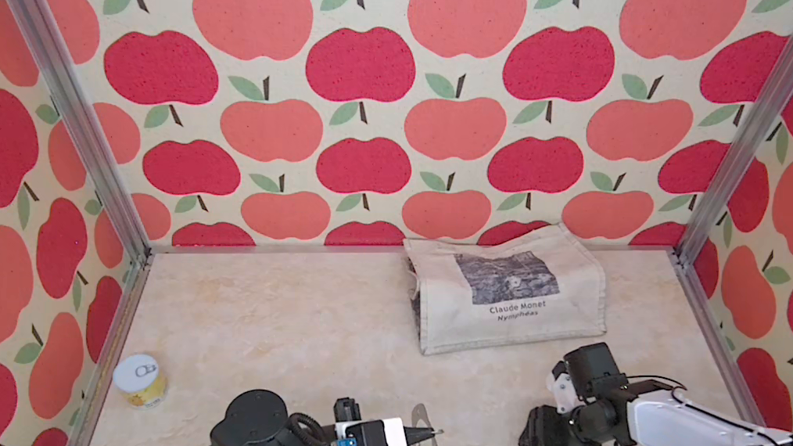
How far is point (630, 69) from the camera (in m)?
0.98
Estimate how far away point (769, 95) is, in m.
0.97
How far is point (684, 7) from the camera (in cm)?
89.9
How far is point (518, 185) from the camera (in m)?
1.18
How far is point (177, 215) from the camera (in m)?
1.23
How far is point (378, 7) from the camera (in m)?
0.91
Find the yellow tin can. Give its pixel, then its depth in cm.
(140, 377), 97.1 cm
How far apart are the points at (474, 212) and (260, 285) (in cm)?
47.2
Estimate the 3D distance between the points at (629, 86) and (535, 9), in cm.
22.5
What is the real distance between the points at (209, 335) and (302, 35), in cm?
56.4
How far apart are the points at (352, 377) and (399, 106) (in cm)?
49.6
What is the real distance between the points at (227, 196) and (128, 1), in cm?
38.8
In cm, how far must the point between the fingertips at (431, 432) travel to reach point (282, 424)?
18.8
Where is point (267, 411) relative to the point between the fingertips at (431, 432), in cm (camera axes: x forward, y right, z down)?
-10.6, -16.1, -4.3
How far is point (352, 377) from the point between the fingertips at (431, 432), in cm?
41.5
